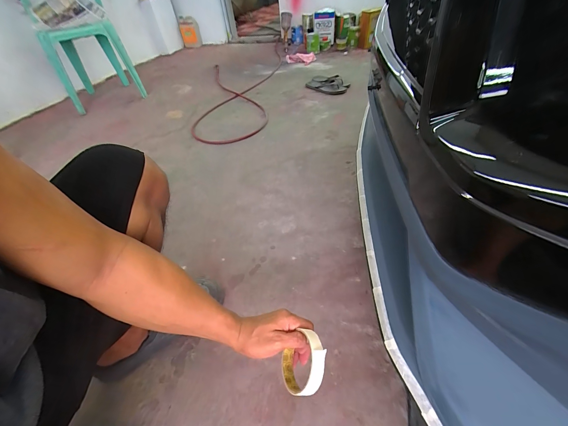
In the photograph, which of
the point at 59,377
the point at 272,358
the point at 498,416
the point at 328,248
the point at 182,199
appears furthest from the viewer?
the point at 182,199

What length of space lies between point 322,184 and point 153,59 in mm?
2280

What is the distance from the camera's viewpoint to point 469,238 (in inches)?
12.78

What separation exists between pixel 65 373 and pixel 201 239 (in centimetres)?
46.2

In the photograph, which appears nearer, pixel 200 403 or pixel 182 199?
pixel 200 403

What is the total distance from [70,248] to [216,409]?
414mm

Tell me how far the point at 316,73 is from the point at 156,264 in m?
1.748

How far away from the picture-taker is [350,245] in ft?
2.374

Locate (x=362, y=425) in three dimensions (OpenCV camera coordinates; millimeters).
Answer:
(138, 375, 452)

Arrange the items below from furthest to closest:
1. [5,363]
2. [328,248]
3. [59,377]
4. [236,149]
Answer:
[236,149] > [328,248] > [59,377] > [5,363]

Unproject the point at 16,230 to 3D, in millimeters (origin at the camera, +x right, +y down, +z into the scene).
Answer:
(-223, 14, 215)

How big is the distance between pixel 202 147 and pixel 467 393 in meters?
1.180

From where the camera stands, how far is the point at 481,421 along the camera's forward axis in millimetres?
264

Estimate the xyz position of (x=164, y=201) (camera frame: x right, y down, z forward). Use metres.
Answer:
(-0.201, -0.020, 0.432)

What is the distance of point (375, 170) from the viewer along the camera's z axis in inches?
27.36

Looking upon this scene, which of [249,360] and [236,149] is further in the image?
[236,149]

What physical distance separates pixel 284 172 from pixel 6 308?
85.0 centimetres

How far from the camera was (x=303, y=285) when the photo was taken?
2.132 feet

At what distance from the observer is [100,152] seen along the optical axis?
0.370 meters

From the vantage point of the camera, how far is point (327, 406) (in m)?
0.475

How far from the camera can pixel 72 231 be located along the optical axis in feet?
0.850

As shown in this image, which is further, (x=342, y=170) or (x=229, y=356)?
(x=342, y=170)

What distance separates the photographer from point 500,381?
255 mm
